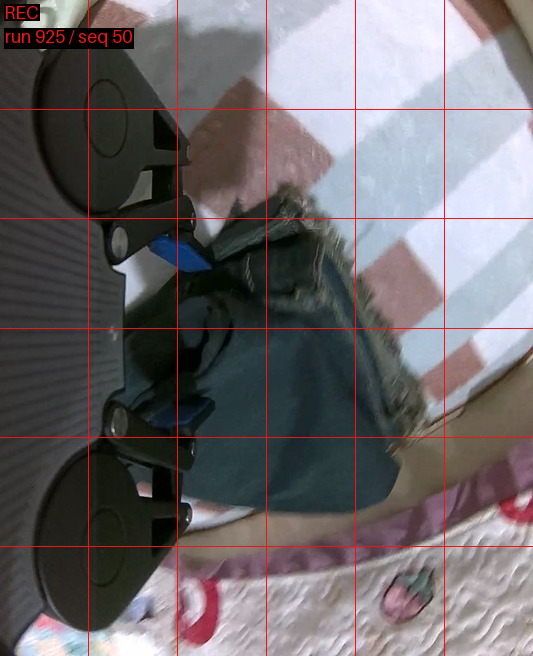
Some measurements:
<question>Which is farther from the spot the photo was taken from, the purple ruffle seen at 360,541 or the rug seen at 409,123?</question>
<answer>the purple ruffle</answer>
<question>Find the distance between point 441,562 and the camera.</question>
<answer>232 millimeters</answer>
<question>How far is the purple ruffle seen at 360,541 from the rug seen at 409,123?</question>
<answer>423 millimeters</answer>
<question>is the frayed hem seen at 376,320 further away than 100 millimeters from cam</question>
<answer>yes</answer>
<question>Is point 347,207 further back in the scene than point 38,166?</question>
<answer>yes</answer>
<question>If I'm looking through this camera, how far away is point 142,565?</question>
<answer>58 millimeters</answer>
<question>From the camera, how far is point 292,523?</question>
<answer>411 millimeters</answer>
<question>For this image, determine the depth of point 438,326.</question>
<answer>225 millimeters</answer>
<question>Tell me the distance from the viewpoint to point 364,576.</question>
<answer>279 millimeters</answer>
